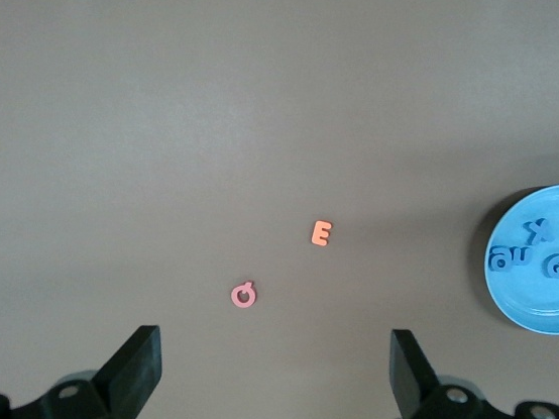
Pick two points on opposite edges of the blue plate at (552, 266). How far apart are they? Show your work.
Actual size: about 19.3 cm
Opposite edges: (552, 187), (552, 333)
Apparent size = 333 - 187 = 146 px
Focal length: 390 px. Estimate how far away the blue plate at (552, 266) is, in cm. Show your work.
Depth = focal length * actual size / apparent size = 390 * 19.3 / 146 = 51.6 cm
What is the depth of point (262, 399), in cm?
56.8
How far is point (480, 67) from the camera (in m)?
0.486
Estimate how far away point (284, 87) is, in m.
0.500
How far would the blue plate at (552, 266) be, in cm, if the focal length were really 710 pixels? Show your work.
Depth = focal length * actual size / apparent size = 710 * 19.3 / 146 = 93.9 cm
